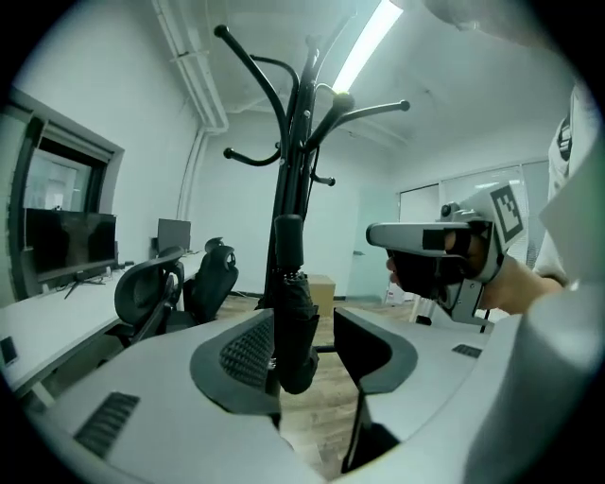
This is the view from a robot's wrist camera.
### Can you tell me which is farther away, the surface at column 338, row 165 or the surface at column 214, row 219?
the surface at column 338, row 165

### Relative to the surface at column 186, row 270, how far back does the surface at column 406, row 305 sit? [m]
1.47 m

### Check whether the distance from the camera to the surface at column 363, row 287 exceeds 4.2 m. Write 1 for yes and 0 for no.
0

